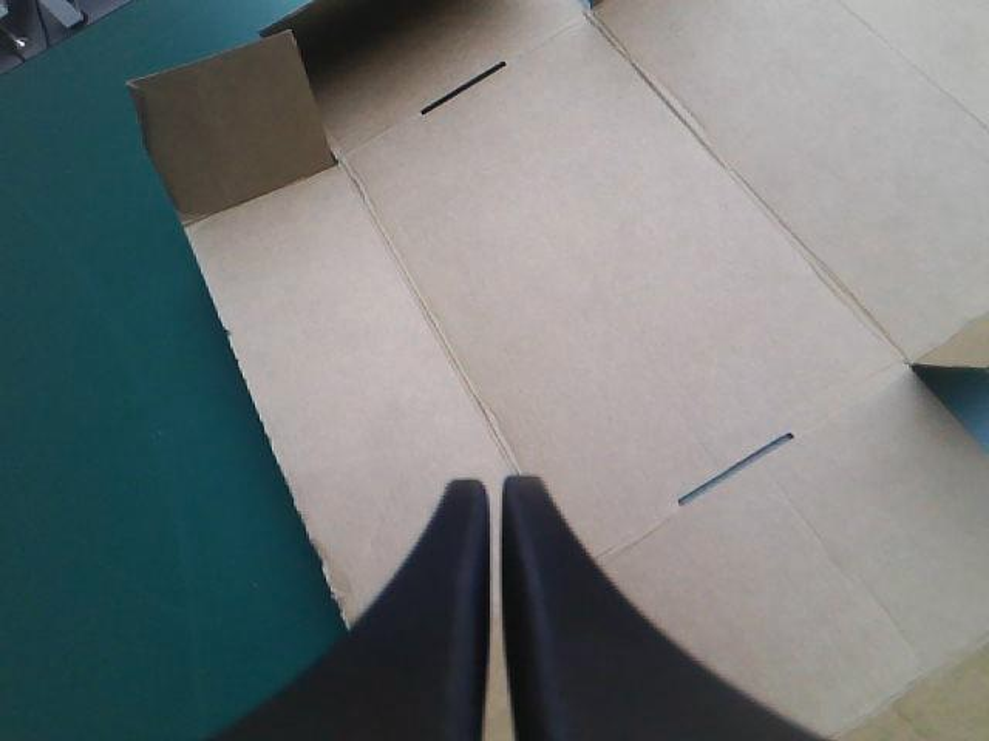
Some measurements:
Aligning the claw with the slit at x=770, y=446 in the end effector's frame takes 12.9 cm right and 10.2 cm down.
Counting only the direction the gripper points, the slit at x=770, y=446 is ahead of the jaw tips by 20.9 cm.
